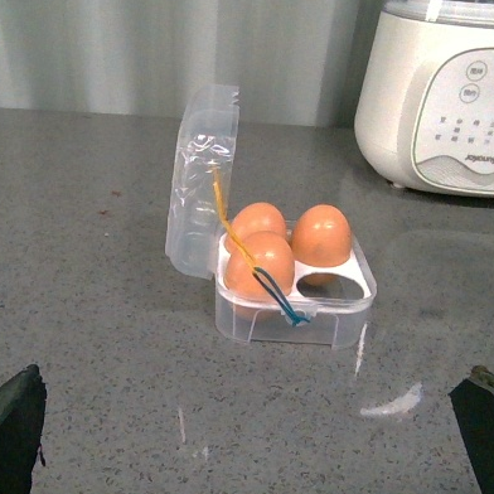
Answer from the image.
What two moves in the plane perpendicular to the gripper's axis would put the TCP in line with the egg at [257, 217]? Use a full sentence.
The sideways and vertical offset from the gripper's axis to the egg at [257, 217] is 28 mm right and 66 mm down.
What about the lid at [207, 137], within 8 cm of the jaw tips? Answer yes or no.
no
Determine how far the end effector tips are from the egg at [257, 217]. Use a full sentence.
The distance separating the egg at [257, 217] from the fingertips is 250 mm.
